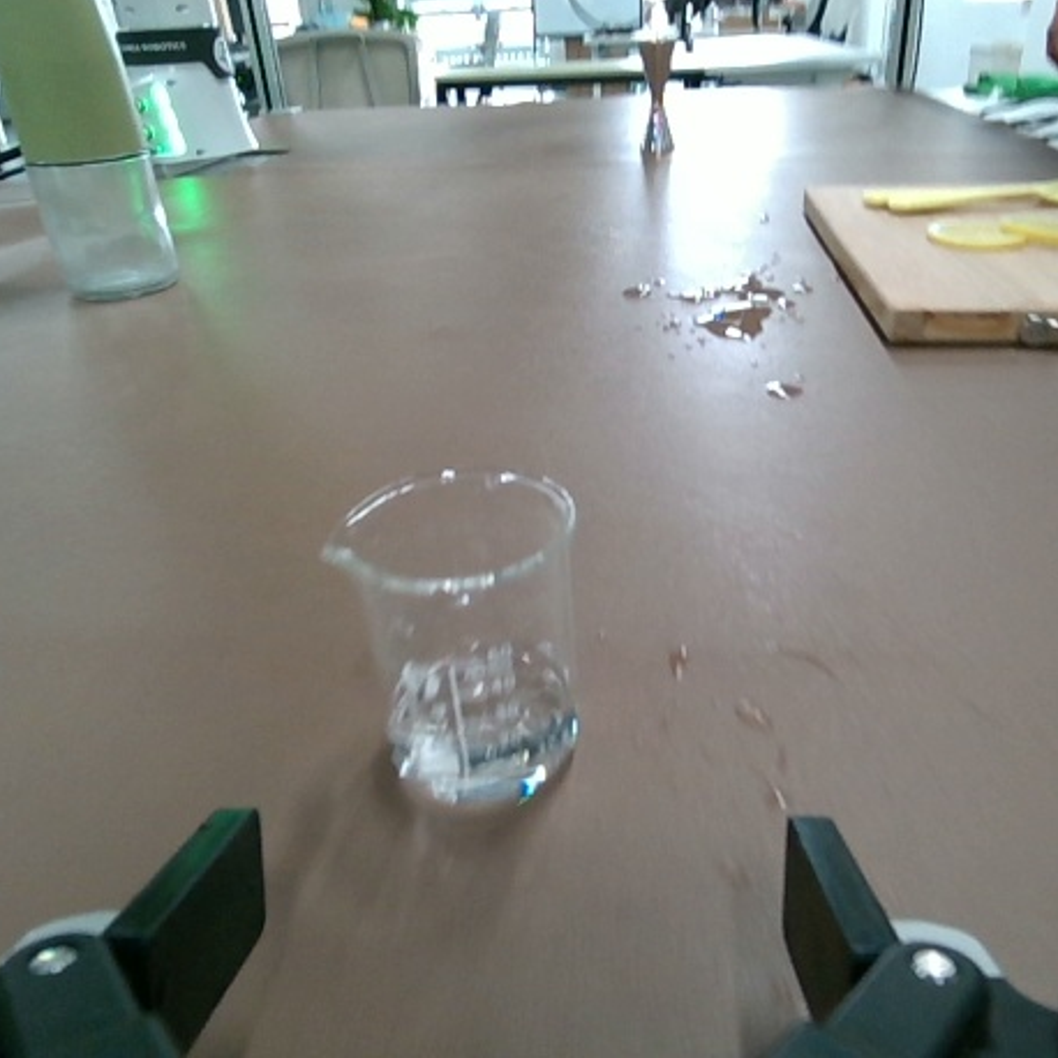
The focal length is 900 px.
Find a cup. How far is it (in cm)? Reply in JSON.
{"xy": [463, 666], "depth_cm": 21.1}
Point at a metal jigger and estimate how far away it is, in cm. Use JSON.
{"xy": [654, 51], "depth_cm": 98.1}
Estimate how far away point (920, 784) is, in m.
0.193
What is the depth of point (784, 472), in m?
0.323
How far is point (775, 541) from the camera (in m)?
0.282
